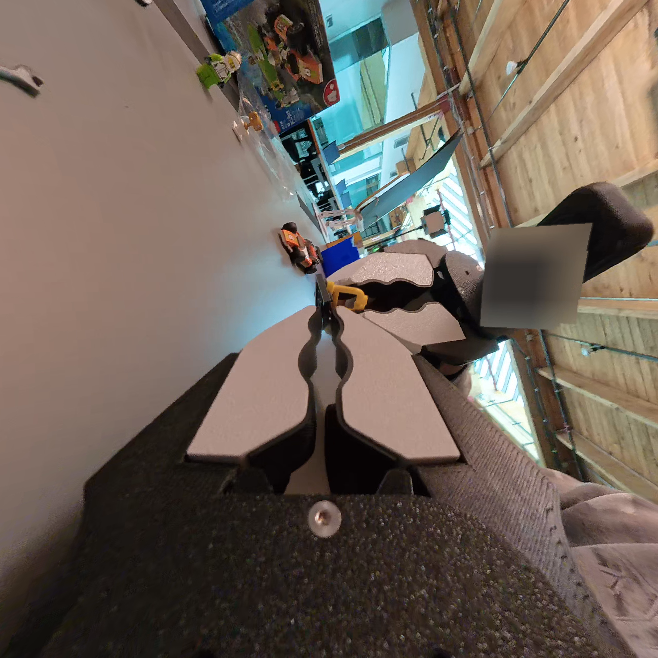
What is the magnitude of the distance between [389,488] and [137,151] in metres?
0.19

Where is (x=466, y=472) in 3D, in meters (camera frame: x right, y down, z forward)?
(0.030, 0.032, 0.061)

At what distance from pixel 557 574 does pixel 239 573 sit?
0.173 ft

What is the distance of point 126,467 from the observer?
2.37 inches

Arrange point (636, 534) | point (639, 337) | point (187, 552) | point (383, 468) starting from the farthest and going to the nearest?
point (639, 337)
point (636, 534)
point (383, 468)
point (187, 552)

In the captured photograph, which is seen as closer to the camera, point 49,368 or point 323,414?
point 49,368

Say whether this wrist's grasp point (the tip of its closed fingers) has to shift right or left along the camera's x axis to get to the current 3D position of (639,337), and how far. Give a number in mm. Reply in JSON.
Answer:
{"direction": "right", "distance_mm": 3456}

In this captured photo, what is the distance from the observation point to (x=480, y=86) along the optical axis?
4.38 m

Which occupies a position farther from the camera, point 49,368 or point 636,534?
point 636,534

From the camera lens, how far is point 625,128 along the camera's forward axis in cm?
254.5

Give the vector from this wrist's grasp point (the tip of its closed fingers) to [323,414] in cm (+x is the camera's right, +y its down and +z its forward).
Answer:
(-0.6, 10.6, 16.9)

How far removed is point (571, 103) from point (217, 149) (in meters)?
4.48

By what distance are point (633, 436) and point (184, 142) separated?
539.7 cm

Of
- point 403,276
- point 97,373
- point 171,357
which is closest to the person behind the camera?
point 97,373

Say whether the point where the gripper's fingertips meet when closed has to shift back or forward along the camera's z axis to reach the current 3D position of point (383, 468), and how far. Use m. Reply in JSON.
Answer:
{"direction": "back", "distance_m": 0.077}

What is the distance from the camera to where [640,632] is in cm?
19.8

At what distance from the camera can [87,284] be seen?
3.83 inches

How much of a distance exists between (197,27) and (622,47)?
393.3cm

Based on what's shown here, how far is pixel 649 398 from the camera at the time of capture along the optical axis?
3184 mm

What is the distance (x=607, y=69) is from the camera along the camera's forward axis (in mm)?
2538

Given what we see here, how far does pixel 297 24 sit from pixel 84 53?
1.245ft

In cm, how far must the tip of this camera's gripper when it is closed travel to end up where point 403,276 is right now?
6.4

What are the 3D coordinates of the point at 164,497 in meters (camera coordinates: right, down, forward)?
(-0.033, 0.034, 0.055)

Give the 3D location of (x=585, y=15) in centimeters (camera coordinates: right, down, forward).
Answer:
(238.3, -290.8, 256.1)

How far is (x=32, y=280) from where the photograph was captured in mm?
82

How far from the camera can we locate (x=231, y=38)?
364 mm

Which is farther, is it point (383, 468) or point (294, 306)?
point (294, 306)
